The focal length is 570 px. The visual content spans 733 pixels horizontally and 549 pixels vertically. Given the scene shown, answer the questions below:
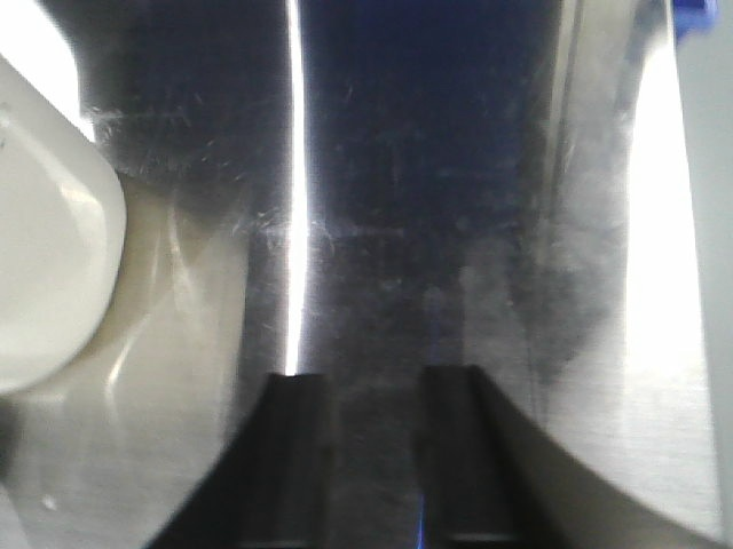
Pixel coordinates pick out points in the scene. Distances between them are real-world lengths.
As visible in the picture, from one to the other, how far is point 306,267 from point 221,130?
3.35 inches

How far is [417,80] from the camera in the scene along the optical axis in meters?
0.260

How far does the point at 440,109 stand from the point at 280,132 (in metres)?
0.074

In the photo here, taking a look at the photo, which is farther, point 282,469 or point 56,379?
point 56,379

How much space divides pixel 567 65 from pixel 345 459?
19.4 cm

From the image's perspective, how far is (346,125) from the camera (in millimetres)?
258

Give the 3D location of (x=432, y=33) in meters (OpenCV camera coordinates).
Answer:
(0.031, -0.104, 0.268)

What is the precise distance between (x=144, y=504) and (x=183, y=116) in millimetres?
175

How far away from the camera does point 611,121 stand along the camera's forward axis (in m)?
0.239

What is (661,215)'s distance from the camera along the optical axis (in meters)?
0.226

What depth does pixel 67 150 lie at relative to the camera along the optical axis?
0.263m

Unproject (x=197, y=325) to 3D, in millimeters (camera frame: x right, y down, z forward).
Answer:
(-70, 30, 236)

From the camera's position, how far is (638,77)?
0.799 feet

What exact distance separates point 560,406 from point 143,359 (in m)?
0.165

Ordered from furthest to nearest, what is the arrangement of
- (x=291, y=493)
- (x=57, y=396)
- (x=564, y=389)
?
(x=57, y=396), (x=564, y=389), (x=291, y=493)

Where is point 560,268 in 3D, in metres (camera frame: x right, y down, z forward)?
(0.076, 0.005, 0.223)

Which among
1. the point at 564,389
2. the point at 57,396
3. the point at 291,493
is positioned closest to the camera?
the point at 291,493

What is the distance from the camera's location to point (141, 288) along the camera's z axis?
247 millimetres

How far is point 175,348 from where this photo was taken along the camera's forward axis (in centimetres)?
23.4

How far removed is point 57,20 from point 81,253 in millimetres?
145

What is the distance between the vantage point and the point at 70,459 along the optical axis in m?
0.225

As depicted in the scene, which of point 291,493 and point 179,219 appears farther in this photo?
point 179,219

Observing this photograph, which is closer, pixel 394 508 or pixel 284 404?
pixel 284 404
